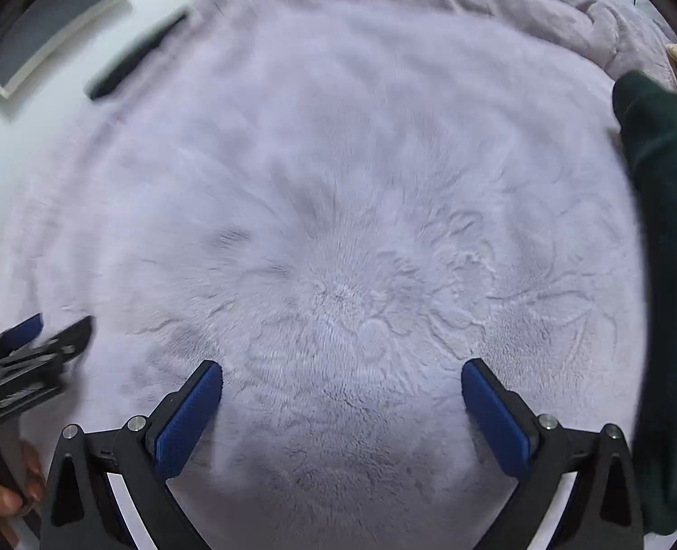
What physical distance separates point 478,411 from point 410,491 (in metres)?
0.05

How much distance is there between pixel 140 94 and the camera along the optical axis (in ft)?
0.63

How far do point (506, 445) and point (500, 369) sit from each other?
5.0 cm

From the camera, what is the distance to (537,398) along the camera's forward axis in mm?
104

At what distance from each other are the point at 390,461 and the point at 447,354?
0.06 metres

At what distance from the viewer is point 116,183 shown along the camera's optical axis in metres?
0.16

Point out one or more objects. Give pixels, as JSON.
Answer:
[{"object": "folded dark green garment", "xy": [666, 245]}, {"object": "framed dark panel", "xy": [47, 28]}, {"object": "lilac fleece blanket", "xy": [348, 200]}]

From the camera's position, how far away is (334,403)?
115mm

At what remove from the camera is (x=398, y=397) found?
0.371 feet

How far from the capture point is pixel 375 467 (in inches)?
4.16

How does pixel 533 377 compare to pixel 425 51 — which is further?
pixel 425 51

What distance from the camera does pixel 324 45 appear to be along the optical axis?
0.541ft

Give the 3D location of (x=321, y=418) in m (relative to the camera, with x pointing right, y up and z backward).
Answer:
(-0.008, -0.065, -0.114)

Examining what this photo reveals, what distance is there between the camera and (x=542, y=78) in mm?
148

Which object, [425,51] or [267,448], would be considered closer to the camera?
[267,448]

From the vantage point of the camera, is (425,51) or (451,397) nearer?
(451,397)

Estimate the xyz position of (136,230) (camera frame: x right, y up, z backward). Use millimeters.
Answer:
(-130, 29, -144)

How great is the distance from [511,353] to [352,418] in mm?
82
